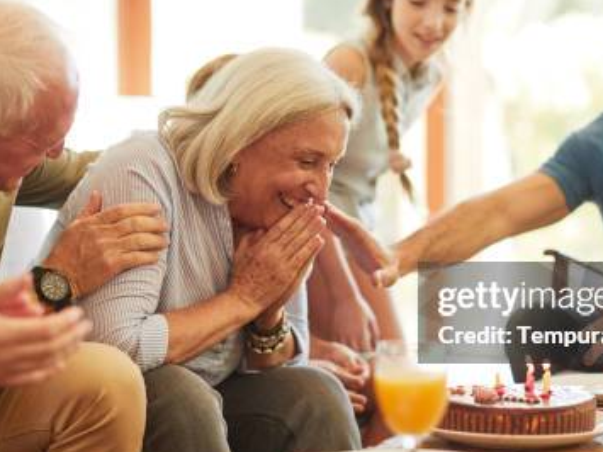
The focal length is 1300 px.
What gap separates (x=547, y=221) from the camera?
3.28 m

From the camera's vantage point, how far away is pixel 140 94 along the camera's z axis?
5053mm

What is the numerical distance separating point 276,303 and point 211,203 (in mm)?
203

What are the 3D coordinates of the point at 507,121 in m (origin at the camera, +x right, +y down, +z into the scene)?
(0.72, -0.37, 4.55)

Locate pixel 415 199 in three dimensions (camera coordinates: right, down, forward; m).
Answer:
(0.32, -0.07, 3.67)

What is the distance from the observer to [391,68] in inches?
137

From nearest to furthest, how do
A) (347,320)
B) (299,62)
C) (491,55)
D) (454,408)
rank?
(454,408), (299,62), (347,320), (491,55)

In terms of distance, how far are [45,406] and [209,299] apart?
382mm

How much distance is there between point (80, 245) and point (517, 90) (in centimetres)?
278

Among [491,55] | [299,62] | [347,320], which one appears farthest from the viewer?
[491,55]

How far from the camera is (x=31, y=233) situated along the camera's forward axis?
329cm

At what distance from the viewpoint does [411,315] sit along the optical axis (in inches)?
185

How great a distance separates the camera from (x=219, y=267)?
2.22 metres

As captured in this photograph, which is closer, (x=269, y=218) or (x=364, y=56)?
(x=269, y=218)

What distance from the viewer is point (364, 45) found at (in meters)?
3.47

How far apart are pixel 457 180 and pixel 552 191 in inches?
52.3

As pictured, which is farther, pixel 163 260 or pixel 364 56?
pixel 364 56

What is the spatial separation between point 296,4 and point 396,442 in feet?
10.6

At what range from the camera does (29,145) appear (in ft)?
6.68

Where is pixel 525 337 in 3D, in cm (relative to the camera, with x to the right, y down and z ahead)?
(50, 25, 290)

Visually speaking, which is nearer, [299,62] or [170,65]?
[299,62]

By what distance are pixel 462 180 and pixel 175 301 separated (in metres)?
2.55

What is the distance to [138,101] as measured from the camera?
4.06 metres
